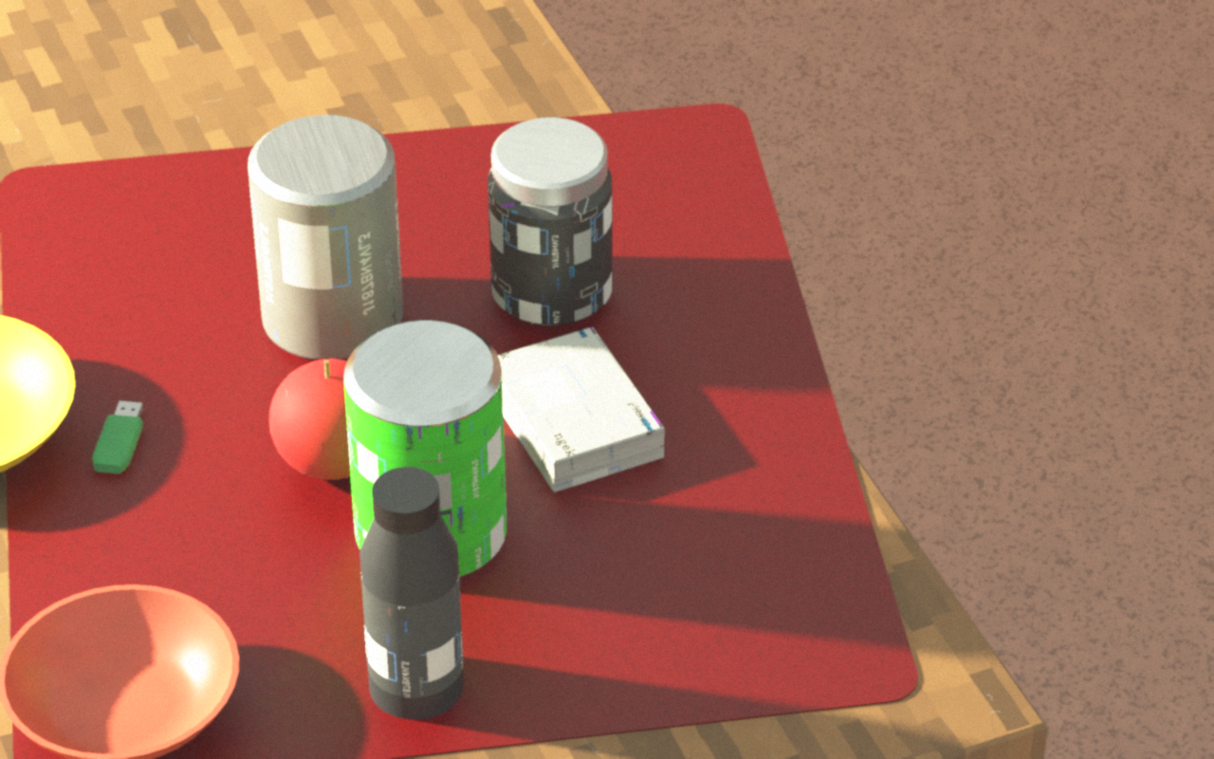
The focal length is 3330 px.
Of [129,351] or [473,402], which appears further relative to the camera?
[129,351]

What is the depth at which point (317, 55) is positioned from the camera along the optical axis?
1.937 m

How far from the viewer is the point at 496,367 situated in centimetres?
156.3

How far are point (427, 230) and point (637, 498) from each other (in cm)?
24.1

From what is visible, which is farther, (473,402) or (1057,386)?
(1057,386)

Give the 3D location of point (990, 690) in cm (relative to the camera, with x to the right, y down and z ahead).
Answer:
(17.9, 14.5, 155.7)

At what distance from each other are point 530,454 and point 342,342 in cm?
12.2

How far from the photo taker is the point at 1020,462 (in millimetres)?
2815

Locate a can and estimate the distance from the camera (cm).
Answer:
[326, 234], 167.1 cm

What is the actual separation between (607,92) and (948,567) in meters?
0.709

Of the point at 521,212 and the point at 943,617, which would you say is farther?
the point at 521,212

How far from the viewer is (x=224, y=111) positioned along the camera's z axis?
1.897 meters

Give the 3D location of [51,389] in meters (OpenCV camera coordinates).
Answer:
(-0.282, 0.005, 1.692)

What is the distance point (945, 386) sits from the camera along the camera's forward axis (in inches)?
113.68

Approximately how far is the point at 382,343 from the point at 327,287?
129 millimetres

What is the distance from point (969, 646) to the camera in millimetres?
1579

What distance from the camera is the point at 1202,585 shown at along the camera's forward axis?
2704mm

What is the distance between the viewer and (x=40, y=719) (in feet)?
5.015
